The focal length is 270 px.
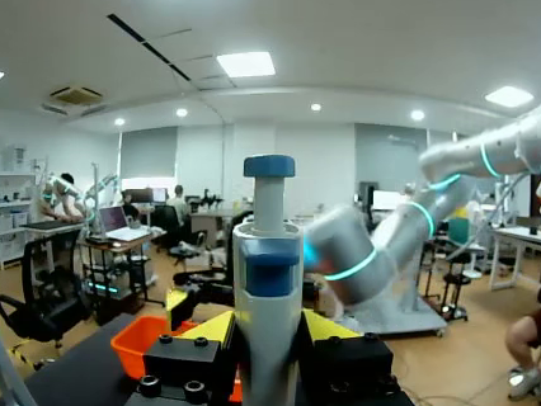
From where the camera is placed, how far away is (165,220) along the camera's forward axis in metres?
4.16

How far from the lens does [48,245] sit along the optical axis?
3.195 ft

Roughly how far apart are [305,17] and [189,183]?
14.105 feet

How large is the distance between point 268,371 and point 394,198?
538.7cm

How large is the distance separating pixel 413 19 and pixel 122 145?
6301 millimetres

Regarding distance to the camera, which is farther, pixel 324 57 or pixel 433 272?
pixel 433 272

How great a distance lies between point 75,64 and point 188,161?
3454mm

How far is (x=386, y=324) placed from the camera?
1880 mm

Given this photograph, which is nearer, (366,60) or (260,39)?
(260,39)

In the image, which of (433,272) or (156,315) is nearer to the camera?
(156,315)

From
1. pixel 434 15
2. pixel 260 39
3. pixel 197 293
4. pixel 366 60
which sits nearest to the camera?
pixel 197 293

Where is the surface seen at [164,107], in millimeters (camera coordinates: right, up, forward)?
(-1765, 1621, 4077)

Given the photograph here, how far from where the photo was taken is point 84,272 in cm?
250.3

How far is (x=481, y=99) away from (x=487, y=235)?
2.08 m

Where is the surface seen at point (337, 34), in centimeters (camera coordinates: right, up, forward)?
(64.4, 162.3, 217.5)

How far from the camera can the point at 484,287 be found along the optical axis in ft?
8.51

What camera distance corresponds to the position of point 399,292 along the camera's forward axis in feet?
8.84

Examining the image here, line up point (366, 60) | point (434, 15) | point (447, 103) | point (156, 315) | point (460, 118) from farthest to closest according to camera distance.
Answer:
point (460, 118) > point (447, 103) > point (366, 60) > point (156, 315) > point (434, 15)

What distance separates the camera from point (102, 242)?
1.73 meters

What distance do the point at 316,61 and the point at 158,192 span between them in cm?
413.1

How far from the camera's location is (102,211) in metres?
1.97

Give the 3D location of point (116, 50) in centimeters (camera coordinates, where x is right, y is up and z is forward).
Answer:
(-161.1, 163.6, 216.6)

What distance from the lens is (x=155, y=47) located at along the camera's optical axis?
229.9 cm
